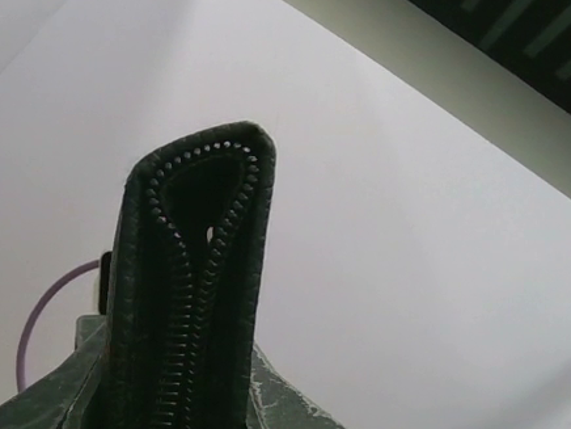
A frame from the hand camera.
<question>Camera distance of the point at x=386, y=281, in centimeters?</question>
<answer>Roughly 83.0cm</answer>
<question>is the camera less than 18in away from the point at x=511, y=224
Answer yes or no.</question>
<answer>No</answer>
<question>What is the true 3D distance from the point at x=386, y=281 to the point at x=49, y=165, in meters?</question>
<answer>Roughly 0.543m</answer>
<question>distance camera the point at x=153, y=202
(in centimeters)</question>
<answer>Roughly 9.0cm</answer>
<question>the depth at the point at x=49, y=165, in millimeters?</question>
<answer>Roughly 848mm</answer>
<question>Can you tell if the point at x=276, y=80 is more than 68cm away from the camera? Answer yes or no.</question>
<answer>Yes</answer>
